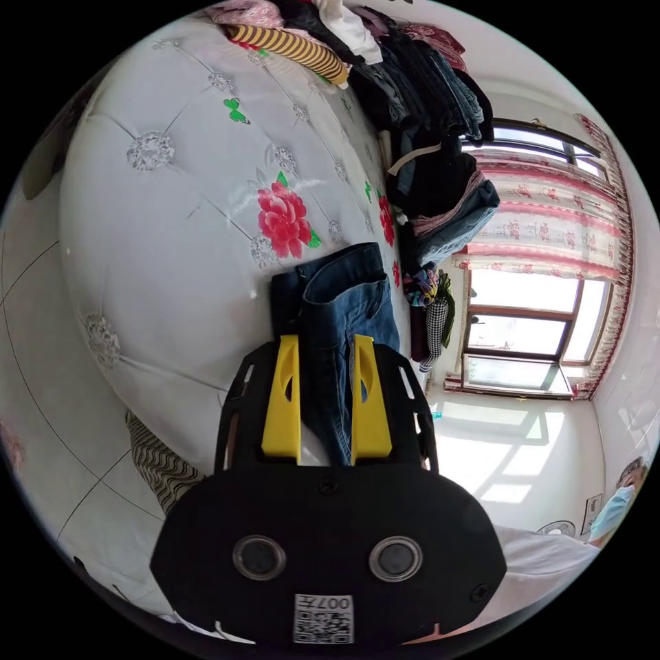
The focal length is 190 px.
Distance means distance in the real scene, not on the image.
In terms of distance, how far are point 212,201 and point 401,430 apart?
0.534ft

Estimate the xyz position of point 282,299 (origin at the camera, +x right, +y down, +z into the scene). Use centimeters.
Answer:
(-3.8, -2.9, 14.8)

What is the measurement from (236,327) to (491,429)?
241.9 centimetres

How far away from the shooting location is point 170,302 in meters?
0.083

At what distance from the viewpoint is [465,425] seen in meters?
1.647

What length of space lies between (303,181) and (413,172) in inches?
16.69

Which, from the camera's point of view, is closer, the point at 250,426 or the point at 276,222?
the point at 250,426

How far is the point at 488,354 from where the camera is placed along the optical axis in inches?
73.44

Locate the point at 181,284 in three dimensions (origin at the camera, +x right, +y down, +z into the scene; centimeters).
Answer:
(-8.5, -2.9, 8.8)

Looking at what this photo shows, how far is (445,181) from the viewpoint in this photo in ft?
1.162

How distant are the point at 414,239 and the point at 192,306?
0.592 meters

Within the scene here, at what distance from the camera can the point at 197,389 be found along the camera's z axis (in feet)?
0.329

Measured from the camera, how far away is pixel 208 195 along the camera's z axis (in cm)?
8.9

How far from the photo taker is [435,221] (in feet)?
1.403

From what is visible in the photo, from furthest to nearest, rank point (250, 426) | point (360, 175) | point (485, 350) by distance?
point (485, 350), point (360, 175), point (250, 426)

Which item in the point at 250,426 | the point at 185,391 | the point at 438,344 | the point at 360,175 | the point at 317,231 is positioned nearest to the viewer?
the point at 250,426

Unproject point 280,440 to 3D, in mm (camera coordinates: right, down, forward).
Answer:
(-19, 38, 63)

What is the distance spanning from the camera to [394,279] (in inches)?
19.09

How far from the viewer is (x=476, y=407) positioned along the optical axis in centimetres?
176.0

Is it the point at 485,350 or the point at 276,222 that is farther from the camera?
the point at 485,350

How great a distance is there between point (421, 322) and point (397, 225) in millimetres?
378

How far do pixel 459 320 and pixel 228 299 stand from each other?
2.079 m

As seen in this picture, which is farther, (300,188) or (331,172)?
(331,172)
